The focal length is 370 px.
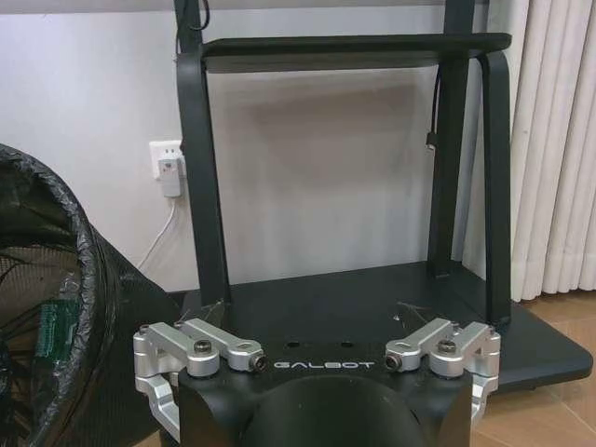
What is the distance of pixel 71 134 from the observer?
0.78 meters

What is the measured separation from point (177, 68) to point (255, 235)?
44.7cm

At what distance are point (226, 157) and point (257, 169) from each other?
75 millimetres

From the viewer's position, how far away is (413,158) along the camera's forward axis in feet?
2.95

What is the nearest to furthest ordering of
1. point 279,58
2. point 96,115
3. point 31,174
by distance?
point 31,174 → point 279,58 → point 96,115

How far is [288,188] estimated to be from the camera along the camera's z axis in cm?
87.8

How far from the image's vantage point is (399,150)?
34.97 inches

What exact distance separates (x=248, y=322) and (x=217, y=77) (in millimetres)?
521

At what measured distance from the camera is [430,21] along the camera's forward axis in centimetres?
80.7

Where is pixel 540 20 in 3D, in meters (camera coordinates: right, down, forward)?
(0.473, -0.396, 0.693)

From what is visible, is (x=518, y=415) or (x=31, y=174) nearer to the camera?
(x=31, y=174)

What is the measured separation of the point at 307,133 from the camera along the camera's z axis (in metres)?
0.84

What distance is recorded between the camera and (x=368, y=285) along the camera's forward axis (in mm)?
856

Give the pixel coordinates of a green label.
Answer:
(51,340)

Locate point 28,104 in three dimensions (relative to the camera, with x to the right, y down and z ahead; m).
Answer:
(-0.549, -0.251, 0.746)

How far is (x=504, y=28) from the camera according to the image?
716 millimetres

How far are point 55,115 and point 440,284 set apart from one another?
3.032ft

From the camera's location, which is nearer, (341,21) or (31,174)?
(31,174)
